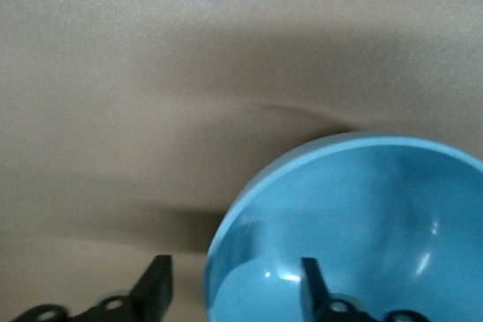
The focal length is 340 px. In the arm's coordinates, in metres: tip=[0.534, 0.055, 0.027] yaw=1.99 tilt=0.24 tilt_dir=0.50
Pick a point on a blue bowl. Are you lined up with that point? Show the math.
Blue bowl: at (372, 245)
Spot straight below the gripper: (235, 284)
Gap right in the image ≈ 0.075 m
Gap up in the image ≈ 0.003 m
Image right, in the arm's axes = (cos(yaw), sin(yaw)) = (cos(1.99), sin(1.99)) = (-0.407, 0.913)
Image up, in the arm's axes = (-sin(yaw), cos(yaw)) = (-0.913, -0.407)
Move = gap right × image right + gap up × image up = 0.075 × (-0.407, 0.913) + 0.003 × (-0.913, -0.407) = (-0.033, 0.067) m
Target = tip + move = (0.534, 0.055) + (-0.033, 0.067) = (0.501, 0.122) m
Length of the move = √((-0.033)² + 0.067²) = 0.075 m
Lined up (within 0.02 m)? 0.075 ≥ 0.02, so no
